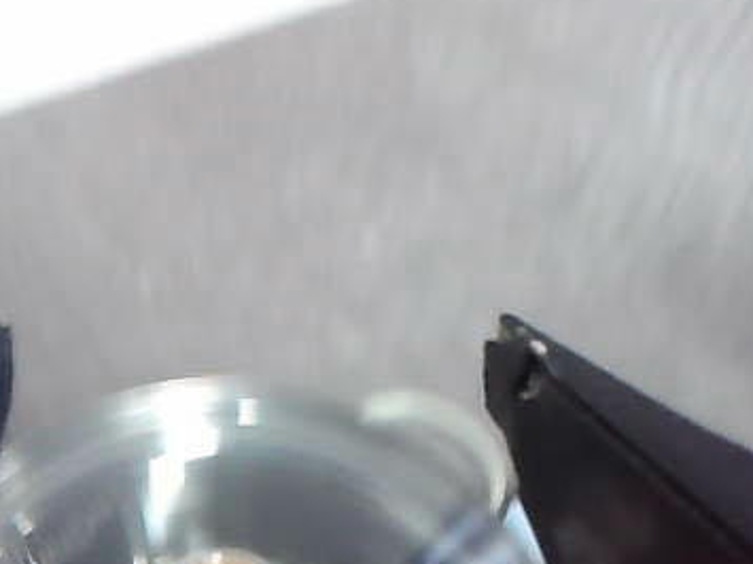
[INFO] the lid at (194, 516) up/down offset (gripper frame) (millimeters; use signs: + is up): -195
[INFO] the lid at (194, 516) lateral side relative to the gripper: left
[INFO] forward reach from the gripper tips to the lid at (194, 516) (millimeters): 192
